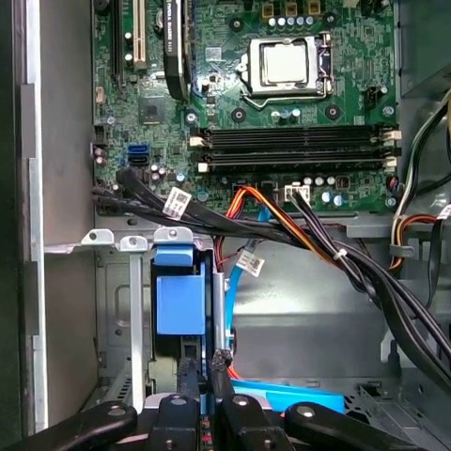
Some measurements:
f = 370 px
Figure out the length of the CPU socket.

~72 millimetres

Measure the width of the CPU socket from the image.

~49 millimetres

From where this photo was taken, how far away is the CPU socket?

~293 millimetres

